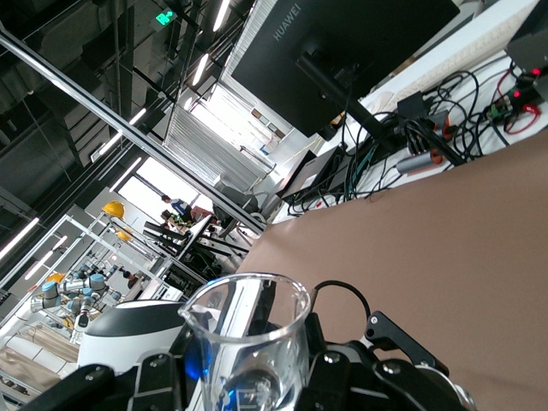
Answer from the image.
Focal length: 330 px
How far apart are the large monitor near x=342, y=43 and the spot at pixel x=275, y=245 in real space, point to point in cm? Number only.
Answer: 61.8
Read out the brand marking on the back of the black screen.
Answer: HUAWEI
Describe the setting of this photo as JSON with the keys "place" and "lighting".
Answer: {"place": "indoor robotics lab or workshop", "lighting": "ceiling strip lights and bright windows"}
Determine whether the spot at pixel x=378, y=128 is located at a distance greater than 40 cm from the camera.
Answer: Yes
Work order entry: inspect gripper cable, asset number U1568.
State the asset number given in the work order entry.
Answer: U1568
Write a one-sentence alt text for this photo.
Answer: A tilted view from a gripper holding a clear glass beaker, with a black monitor, tangled cables and robot arms in a workshop behind it.
